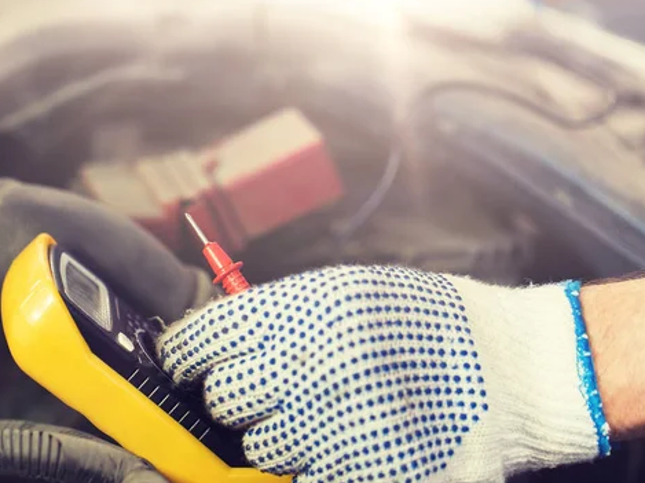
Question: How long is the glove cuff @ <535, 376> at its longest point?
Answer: about 80mm

